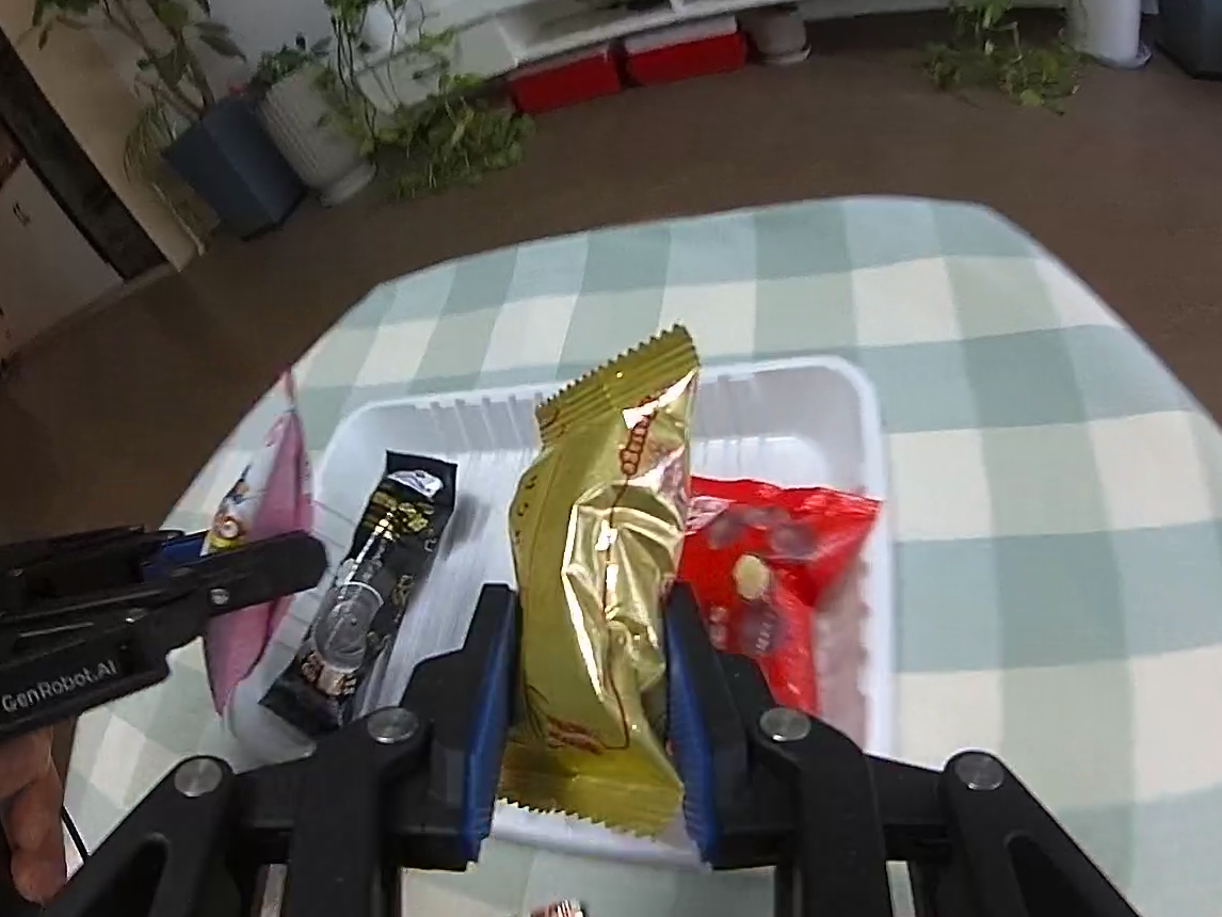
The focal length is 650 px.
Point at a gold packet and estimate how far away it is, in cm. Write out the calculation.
Location: (604, 550)
Edges: (514, 576), (674, 581)
Span in the image = √((674 − 514)² + (581 − 576)²) = 160 px
Actual span ≈ 2.7 cm
Depth = focal length × actual span ÷ span in the image = 650 × 2.7 ÷ 160 = 11.0 cm
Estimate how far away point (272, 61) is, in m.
1.69
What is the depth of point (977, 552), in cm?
21.3
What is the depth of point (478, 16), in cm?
155.1
